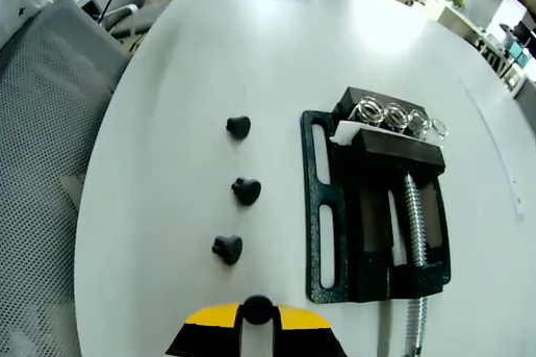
Q: What's the depth of the small dark rubber stopper near <226, 247> in this frame (millimeters)?
A: 132
Q: open gripper how much for the small dark rubber stopper near <226, 247> (millimeters)?
A: 18
